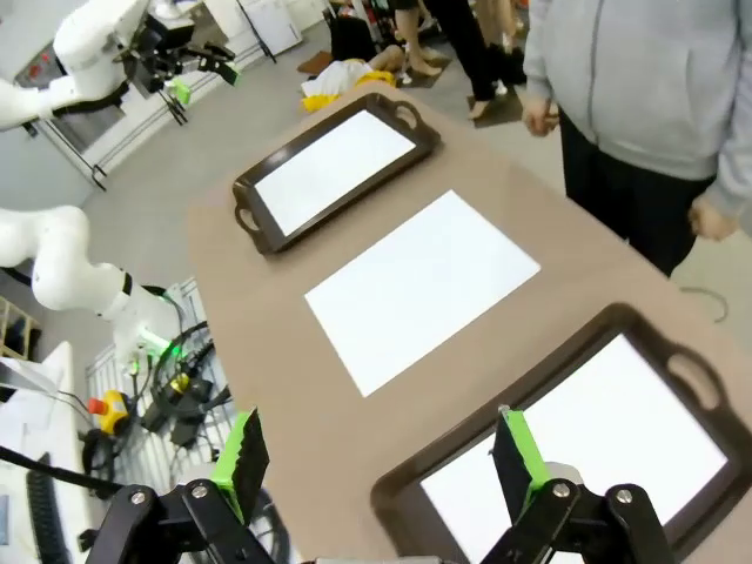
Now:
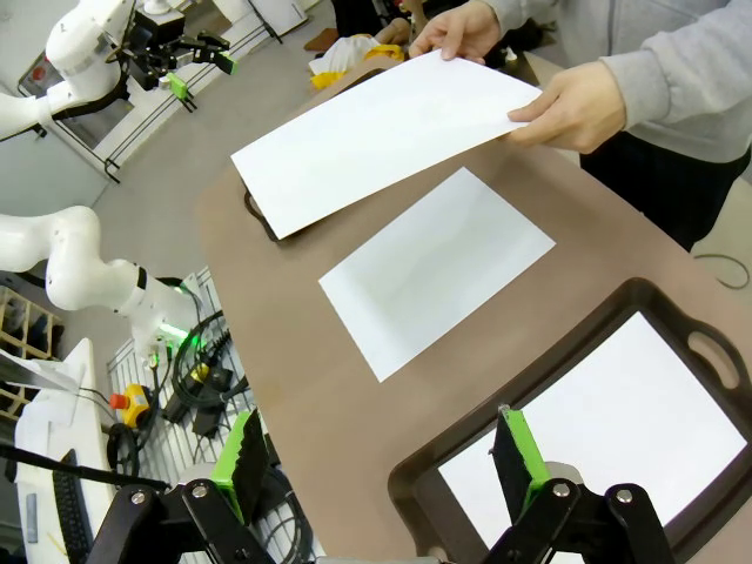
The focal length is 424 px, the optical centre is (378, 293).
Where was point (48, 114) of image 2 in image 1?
[49, 109]
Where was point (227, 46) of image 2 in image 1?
[232, 57]
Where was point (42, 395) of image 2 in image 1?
[18, 396]
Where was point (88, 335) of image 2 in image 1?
[68, 339]
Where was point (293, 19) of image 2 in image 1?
[288, 39]
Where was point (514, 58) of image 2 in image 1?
[504, 91]
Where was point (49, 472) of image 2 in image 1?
[24, 474]
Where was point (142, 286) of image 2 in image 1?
[127, 291]
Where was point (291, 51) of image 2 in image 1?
[284, 71]
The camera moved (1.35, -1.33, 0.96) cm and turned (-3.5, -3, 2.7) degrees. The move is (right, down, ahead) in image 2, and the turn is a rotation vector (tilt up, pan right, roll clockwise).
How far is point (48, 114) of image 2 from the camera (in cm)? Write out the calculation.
Match in image 1: (49, 109)
Lens distortion: too large to triangulate
Estimated depth ≈ 53.3 cm
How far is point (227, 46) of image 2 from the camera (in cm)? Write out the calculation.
Match in image 1: (232, 57)
Lens distortion: too large to triangulate
Estimated depth ≈ 51.6 cm
